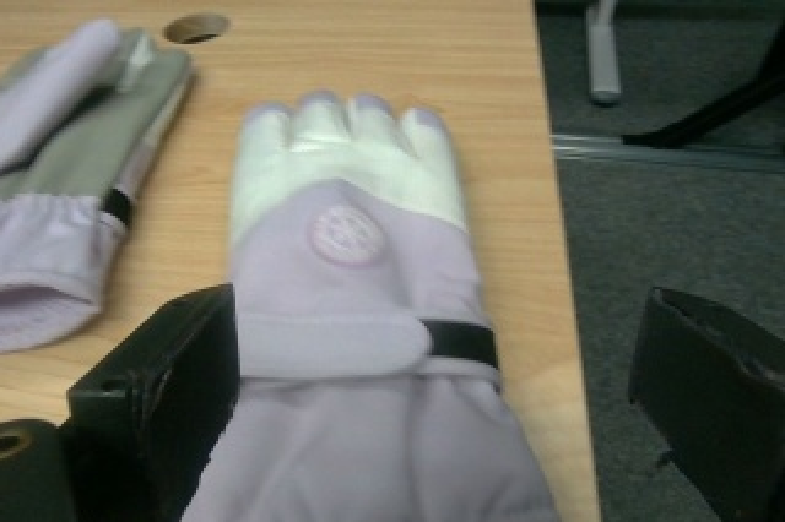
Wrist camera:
Q1. Width of the round badge at [349, 238] please. Answer in centimeters. Digits only.
A1. 2.7

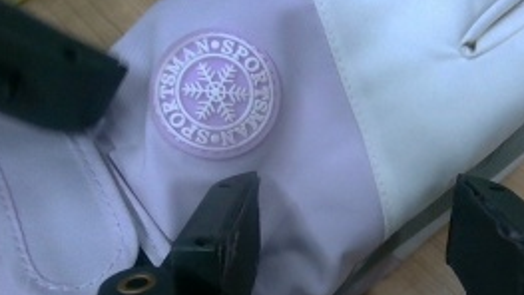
Q2. Width of the round lilac badge at [218, 94] please. Answer in centimeters. Digits only.
A2. 2.3

